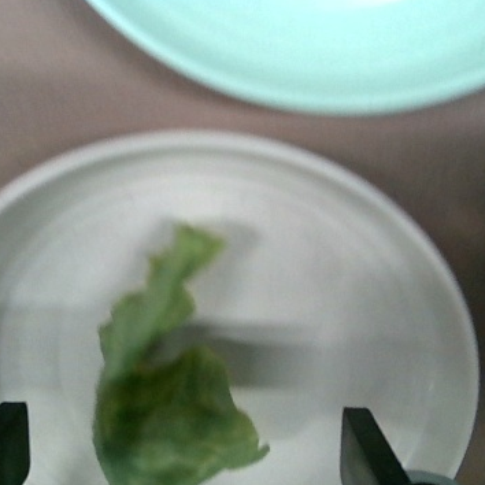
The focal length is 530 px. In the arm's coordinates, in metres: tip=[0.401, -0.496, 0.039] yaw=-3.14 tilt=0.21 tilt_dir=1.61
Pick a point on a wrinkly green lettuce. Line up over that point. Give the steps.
Wrinkly green lettuce: at (160, 404)
Where the gripper would land: (186, 426)
Gap right in the picture ~ -0.008 m
Gap up in the picture ~ 0.005 m
Picture right, in the arm's axes = (cos(yaw), sin(yaw)) = (cos(-3.14), sin(-3.14)) = (-1.000, -0.002)
Picture up, in the arm's axes = (-sin(yaw), cos(yaw)) = (0.002, -1.000)
Move = gap right * picture right + gap up * picture up = -0.008 * (-1.000, -0.002) + 0.005 * (0.002, -1.000) = (0.008, -0.005) m
Goal = tip + move = (0.401, -0.496) + (0.008, -0.005) = (0.409, -0.501) m
Length of the move = sqrt(0.008**2 + (-0.005)**2) = 0.009 m
Lined up already (within 0.02 m)? 0.009 < 0.02, so yes
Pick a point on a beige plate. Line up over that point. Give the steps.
Beige plate: at (352, 295)
Where the gripper would land: (186, 426)
Gap right in the picture ~ 0.058 m
Gap up in the picture ~ 0.032 m
Picture right, in the arm's axes = (cos(yaw), sin(yaw)) = (cos(-3.14), sin(-3.14)) = (-1.000, -0.002)
Picture up, in the arm's axes = (-sin(yaw), cos(yaw)) = (0.002, -1.000)
Move = gap right * picture right + gap up * picture up = 0.058 * (-1.000, -0.002) + 0.032 * (0.002, -1.000) = (-0.058, -0.032) m
Goal = tip + move = (0.401, -0.496) + (-0.058, -0.032) = (0.343, -0.528) m
Length of the move = sqrt((-0.058)**2 + (-0.032)**2) = 0.066 m
Lined up already (within 0.02 m)? 0.066 >= 0.02, so no
